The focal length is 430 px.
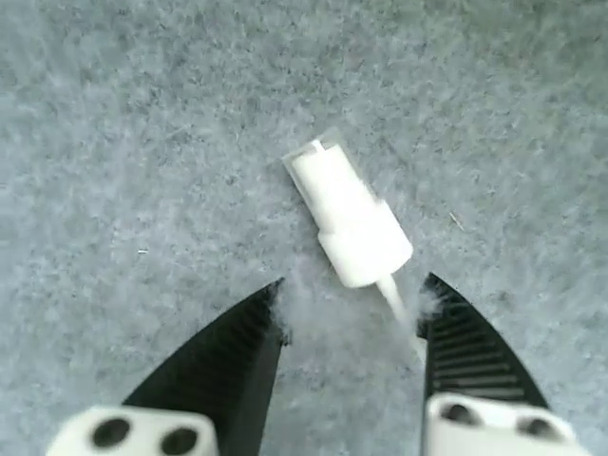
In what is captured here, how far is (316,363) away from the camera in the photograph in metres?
0.14

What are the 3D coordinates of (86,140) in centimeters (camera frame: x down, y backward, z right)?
(-2.4, -12.1, -6.1)

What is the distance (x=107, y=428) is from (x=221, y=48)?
0.306ft

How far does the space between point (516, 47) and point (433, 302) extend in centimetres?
7.4

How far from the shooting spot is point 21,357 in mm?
138

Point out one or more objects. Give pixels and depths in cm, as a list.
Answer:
- bench [115,142]: 12.1 cm

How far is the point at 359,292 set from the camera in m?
0.14

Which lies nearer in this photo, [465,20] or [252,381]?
[252,381]

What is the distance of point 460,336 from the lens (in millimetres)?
99

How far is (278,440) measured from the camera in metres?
0.15

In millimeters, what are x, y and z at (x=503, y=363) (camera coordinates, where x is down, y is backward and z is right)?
(28, -88, 41)

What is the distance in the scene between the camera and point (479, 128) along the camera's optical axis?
0.12 metres

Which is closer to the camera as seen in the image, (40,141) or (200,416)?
(200,416)

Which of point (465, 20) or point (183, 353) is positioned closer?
point (183, 353)

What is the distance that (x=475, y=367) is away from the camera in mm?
88

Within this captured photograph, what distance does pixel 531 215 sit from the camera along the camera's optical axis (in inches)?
5.18

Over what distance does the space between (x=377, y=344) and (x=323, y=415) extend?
0.03 meters

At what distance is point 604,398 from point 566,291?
4.7 centimetres
